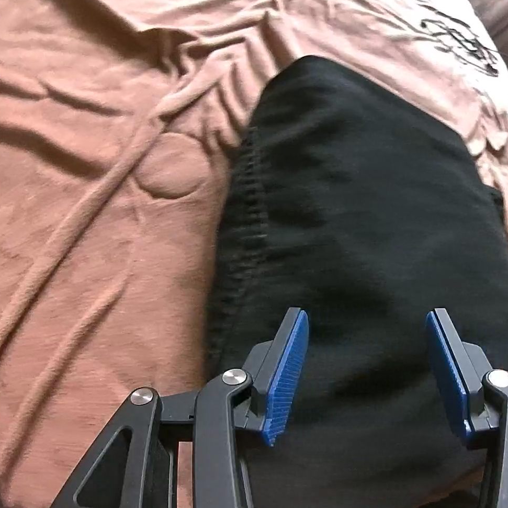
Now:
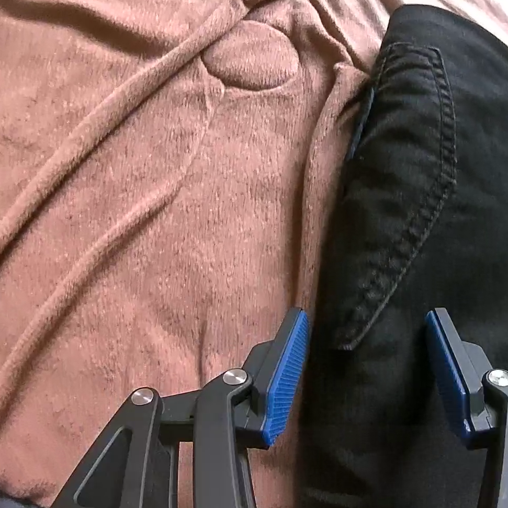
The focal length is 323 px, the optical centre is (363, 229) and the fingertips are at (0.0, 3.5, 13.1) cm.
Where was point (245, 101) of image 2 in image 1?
[168, 209]
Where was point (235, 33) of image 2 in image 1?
[156, 148]
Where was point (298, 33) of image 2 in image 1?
[208, 138]
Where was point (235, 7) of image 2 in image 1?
[153, 125]
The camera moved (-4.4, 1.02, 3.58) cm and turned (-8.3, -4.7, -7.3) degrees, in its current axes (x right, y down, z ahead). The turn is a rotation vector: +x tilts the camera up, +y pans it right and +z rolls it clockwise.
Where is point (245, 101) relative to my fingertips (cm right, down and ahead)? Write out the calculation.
Same point in image 1: (168, 209)
Lens distortion: too large to triangulate
Depth by eye: about 13.9 cm
Right of the camera: about -5.7 cm
Down from the camera: about -6.2 cm
From the fingertips = (right, down, depth) - fingertips = (-5.7, -6.2, 13.9) - (0.0, 3.5, 13.1) = (-5.7, -9.7, 0.8) cm
Would the fingertips close on that exact spot? no
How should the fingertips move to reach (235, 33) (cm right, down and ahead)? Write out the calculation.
Same point in image 1: (156, 148)
Lens distortion: too large to triangulate
Depth by eye: about 14.1 cm
Right of the camera: about -6.9 cm
Down from the camera: about -10.6 cm
From the fingertips = (right, down, depth) - fingertips = (-6.9, -10.6, 14.1) - (0.0, 3.5, 13.1) = (-6.9, -14.1, 1.0) cm
Would the fingertips close on that exact spot? no
